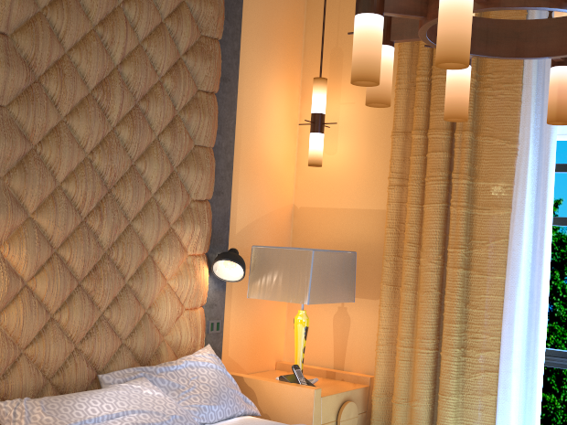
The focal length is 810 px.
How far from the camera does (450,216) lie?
4.42 m

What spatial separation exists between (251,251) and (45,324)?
1584mm

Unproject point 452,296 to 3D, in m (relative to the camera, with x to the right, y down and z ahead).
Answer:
(0.92, 0.46, 4.36)

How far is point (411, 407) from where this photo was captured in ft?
14.6

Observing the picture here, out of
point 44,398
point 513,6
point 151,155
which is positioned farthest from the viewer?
point 151,155

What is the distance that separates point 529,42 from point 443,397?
2.22 metres

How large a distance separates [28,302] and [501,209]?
7.95 feet

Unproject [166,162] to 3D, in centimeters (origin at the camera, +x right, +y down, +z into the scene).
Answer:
(-59, -25, 416)

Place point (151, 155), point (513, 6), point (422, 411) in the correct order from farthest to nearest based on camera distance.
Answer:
point (422, 411), point (151, 155), point (513, 6)

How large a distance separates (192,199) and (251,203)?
0.60 m

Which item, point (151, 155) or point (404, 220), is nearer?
point (151, 155)

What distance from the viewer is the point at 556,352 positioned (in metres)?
4.47

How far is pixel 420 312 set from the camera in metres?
4.45

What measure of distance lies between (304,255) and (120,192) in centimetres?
105

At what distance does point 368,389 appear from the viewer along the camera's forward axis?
474 cm

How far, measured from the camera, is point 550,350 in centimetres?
449

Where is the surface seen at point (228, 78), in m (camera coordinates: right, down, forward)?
(-0.31, -0.75, 4.61)

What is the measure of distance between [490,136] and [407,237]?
2.33ft

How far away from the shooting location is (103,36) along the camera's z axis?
3.83 metres

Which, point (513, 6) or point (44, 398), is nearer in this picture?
point (513, 6)

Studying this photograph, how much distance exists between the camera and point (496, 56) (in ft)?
9.19

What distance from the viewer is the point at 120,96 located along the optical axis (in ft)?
12.7
